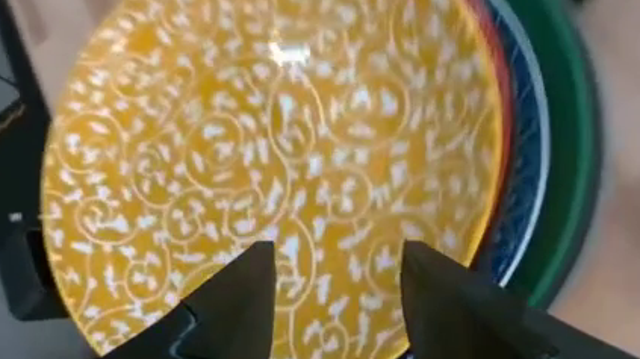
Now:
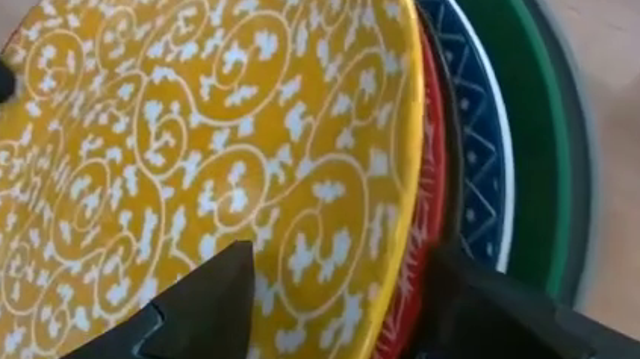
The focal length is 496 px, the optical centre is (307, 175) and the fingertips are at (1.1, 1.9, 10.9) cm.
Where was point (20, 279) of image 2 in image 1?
[150, 178]
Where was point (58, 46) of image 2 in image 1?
out of view
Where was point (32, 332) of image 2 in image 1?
[163, 223]
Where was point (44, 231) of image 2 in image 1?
[175, 150]
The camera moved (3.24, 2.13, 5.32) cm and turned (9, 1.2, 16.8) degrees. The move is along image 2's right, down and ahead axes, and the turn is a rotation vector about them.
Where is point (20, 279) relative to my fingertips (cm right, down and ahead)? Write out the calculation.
Match in image 1: (150, 178)
Lens distortion: small
Corrected for the turn = (150, 178) rotated by (-9, -1.2, -16.8) degrees = (155, 304)
Disparity in x = 155 - 20 = 135 px
Pixels from centre = 155 - 307 = -152 px
Depth = (focal length × move right - pixels from centre × move ahead) / disparity = (496 × 3.24 - (-152) × 5.32) / 135 = (1607.04 - (-808.64)) / 135 = 2415.68 / 135 = 17.9 cm
Right of the camera ≈ -10.5 cm
Down from the camera ≈ 3.8 cm
Offset = (right, down, depth) - fingertips = (-10.5, 3.8, 17.9) - (1.1, 1.9, 10.9) = (-11.6, 1.9, 7.0) cm
Between the fingers? no
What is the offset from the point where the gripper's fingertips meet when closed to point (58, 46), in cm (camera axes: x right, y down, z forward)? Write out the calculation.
Match in image 1: out of view, so can't triangulate
Depth ≈ 19.9 cm
Right of the camera = (x - centre x) × depth / focal length = (58 - 307) × 19.9 / 496 = -10.0 cm
Down from the camera = (y - centre y) × depth / focal length = (46 - 175) × 19.9 / 496 = -5.2 cm
Offset = (right, down, depth) - fingertips = (-10.0, -5.2, 19.9) - (1.1, 1.9, 10.9) = (-11.1, -7.1, 9.0) cm
Between the fingers? no
